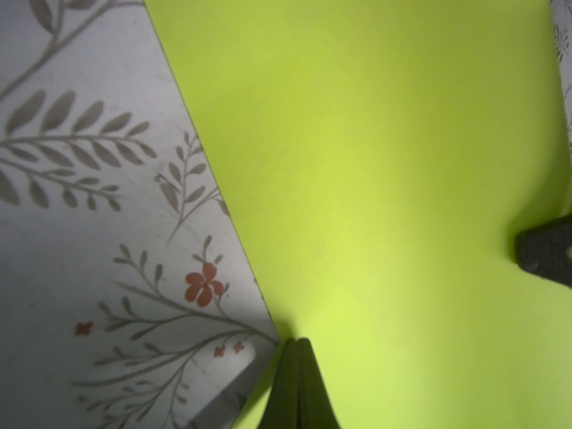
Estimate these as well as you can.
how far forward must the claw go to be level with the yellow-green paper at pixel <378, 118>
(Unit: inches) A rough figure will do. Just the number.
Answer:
2
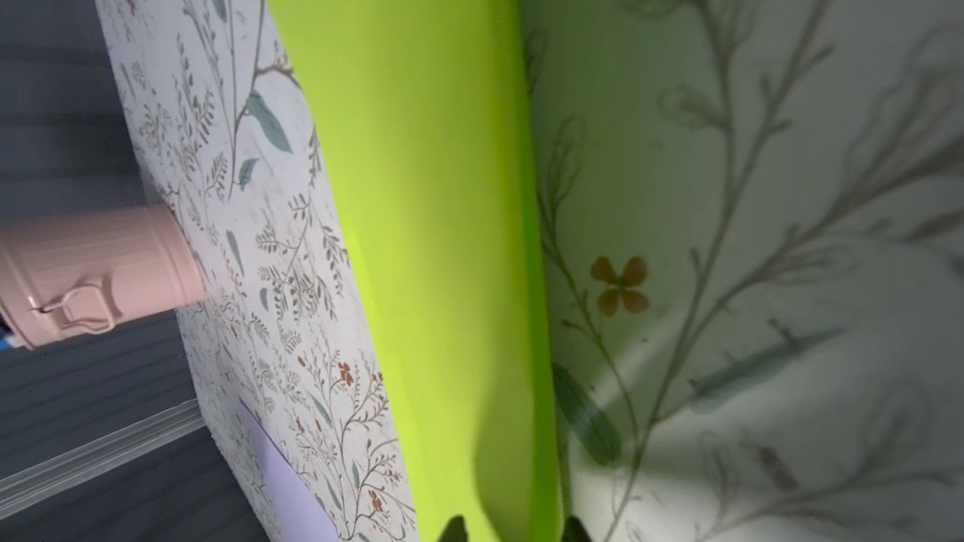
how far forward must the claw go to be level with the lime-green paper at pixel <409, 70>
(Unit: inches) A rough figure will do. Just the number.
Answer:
2
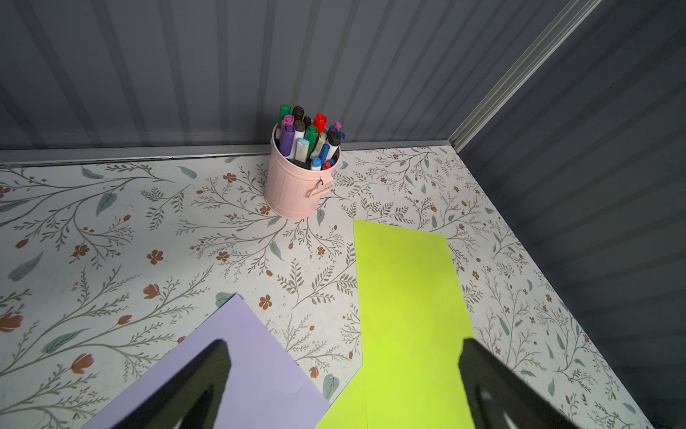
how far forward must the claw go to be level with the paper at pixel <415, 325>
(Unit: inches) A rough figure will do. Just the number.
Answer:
8
